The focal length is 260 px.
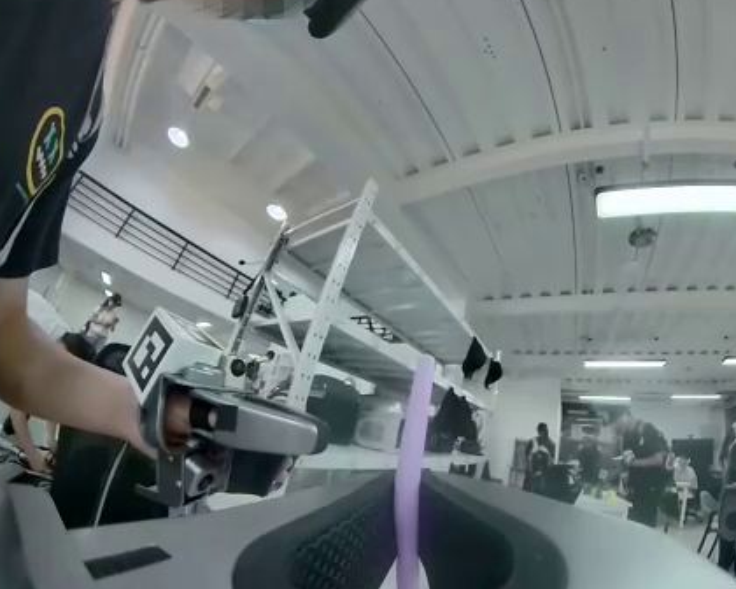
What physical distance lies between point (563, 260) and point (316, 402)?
249.6 cm

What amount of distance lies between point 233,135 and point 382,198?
1.593 meters

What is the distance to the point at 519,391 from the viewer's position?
468.1 centimetres

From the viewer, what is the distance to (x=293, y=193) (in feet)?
9.251

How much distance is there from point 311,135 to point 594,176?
201.2 cm

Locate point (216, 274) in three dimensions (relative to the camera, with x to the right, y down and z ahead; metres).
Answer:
(-3.352, -0.504, 5.728)

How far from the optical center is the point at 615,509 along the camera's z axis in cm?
106.1

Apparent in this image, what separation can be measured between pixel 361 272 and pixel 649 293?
3026mm

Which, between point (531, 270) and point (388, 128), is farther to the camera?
point (531, 270)

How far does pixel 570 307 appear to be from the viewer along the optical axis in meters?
2.437

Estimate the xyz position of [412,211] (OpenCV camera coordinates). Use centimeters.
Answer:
(38.0, -74.7, 232.7)

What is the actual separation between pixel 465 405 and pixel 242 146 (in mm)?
2943

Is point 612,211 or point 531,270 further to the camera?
point 531,270

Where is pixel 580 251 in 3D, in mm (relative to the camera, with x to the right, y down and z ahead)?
(1895, -461, 1946)

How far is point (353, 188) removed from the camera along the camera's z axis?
220.9cm

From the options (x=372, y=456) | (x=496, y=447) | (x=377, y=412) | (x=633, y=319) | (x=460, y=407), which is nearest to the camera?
(x=372, y=456)

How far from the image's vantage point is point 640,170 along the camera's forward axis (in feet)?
3.742

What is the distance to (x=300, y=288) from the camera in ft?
4.855

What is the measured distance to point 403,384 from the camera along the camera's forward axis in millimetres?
1755

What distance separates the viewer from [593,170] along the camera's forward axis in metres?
1.334

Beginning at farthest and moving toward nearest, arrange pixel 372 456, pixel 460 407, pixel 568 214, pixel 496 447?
pixel 496 447 → pixel 568 214 → pixel 460 407 → pixel 372 456

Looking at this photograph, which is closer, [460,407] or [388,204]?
[460,407]

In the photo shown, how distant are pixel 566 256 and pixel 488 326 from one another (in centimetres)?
194.3
